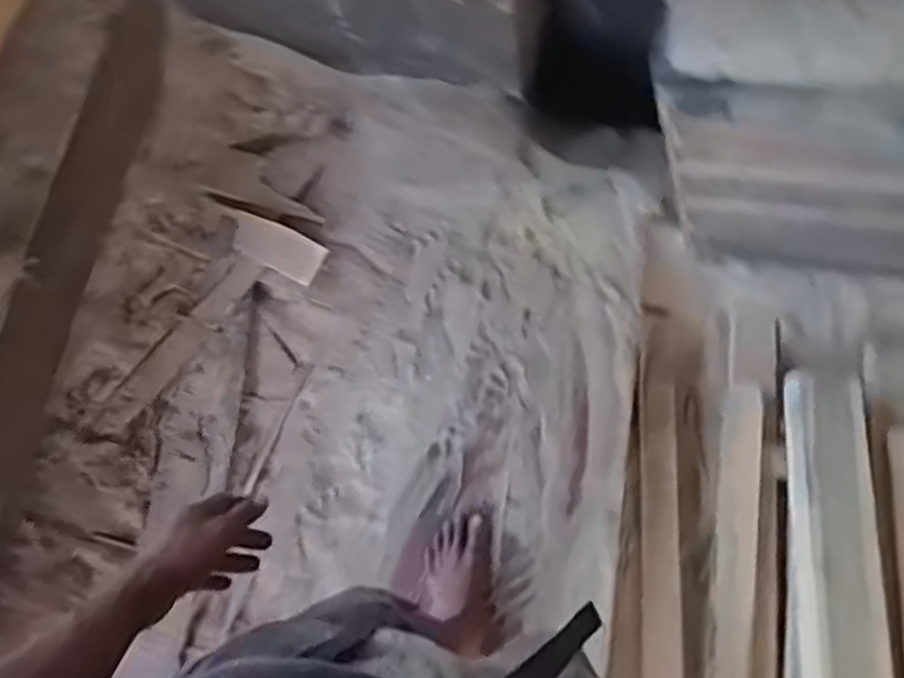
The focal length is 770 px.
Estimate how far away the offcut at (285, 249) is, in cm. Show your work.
Edge pixels: (230, 216), (325, 262)
True size: about 21.5 cm
Size in pixels = sqrt((325 - 230)^2 + (262 - 216)^2) = 106 px
Depth = focal length * true size / size in pixels = 770 * 21.5 / 106 = 156.2 cm
